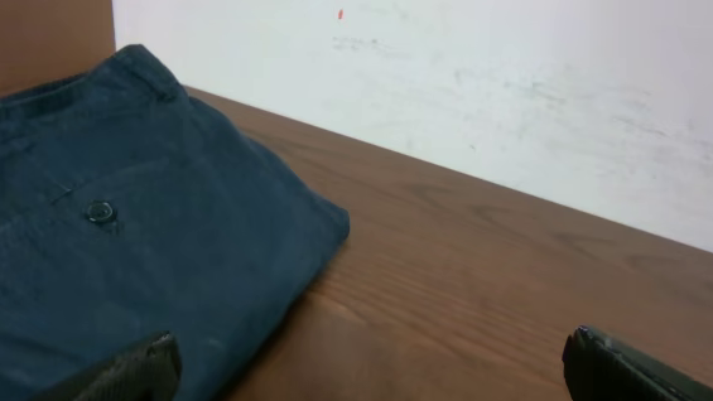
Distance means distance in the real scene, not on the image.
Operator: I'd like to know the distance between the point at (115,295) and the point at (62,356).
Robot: approximately 3.4 centimetres
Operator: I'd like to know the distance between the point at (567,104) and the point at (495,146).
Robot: approximately 11.1 centimetres
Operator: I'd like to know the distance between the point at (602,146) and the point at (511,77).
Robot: approximately 16.3 centimetres
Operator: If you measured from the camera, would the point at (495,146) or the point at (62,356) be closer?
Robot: the point at (62,356)
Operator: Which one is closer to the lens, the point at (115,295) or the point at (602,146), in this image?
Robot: the point at (115,295)
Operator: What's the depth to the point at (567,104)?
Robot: approximately 55.1 centimetres
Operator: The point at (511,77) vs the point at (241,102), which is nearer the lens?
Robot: the point at (511,77)
